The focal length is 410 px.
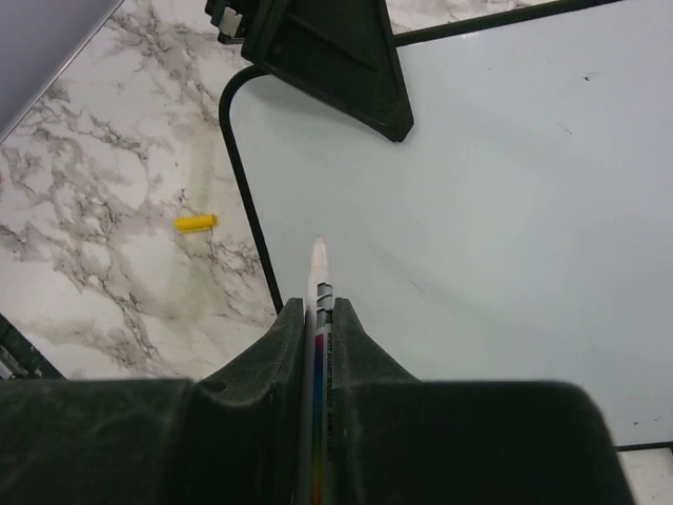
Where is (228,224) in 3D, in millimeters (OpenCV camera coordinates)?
(-112, -31, 419)

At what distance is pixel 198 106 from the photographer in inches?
18.16

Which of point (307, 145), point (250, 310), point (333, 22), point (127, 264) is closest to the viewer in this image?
point (333, 22)

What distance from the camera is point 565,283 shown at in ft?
0.849

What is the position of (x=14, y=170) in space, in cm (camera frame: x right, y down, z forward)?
(-38.4, -9.9, 48.2)

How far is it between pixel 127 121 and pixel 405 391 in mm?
529

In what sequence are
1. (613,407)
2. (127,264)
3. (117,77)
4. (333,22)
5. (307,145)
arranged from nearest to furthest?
(333,22) → (307,145) → (613,407) → (127,264) → (117,77)

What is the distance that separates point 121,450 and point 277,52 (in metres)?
0.178

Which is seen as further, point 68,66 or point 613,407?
point 68,66

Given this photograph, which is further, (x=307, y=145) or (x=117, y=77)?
(x=117, y=77)

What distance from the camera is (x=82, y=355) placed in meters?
0.410

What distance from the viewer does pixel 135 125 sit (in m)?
0.469

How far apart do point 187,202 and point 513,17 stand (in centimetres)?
34.7

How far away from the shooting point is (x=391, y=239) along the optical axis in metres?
0.254

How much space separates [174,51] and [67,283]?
0.293 m

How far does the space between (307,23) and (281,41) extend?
13mm

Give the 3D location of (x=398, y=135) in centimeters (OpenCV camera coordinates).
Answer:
(2.9, -5.9, 20.4)

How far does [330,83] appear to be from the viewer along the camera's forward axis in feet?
0.615

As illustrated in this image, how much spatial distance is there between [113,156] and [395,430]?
0.518m

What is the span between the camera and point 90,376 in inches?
15.86

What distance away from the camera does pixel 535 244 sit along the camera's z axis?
0.250 m

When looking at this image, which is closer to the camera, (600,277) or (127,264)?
(600,277)

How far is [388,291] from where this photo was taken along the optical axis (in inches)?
10.60
